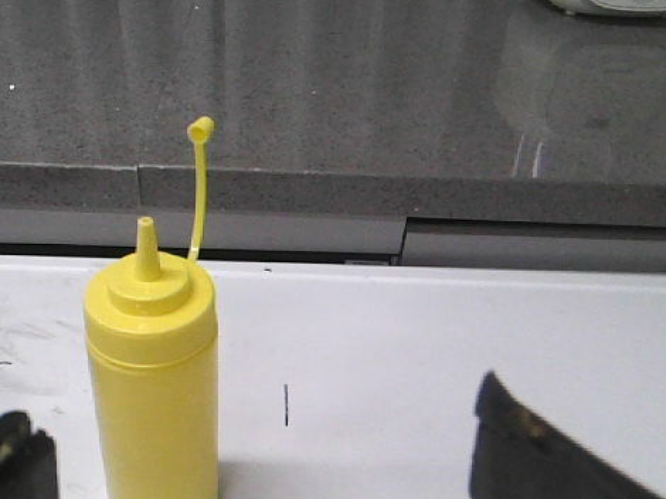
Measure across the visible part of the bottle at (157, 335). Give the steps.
Physical size ≈ 5.9 cm
Opposite edges: (87, 337), (218, 334)
Size in the image = √((218 - 87)² + (337 - 334)²) = 131 px
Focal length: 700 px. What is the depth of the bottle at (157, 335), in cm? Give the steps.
Distance from the camera = focal length × physical size / size in the image = 700 × 5.9 / 131 = 31.5 cm
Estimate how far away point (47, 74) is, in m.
0.700
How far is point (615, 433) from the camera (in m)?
0.469
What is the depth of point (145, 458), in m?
0.342
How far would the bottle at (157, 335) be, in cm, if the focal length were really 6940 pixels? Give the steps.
Distance from the camera = focal length × physical size / size in the image = 6940 × 5.9 / 131 = 312.6 cm
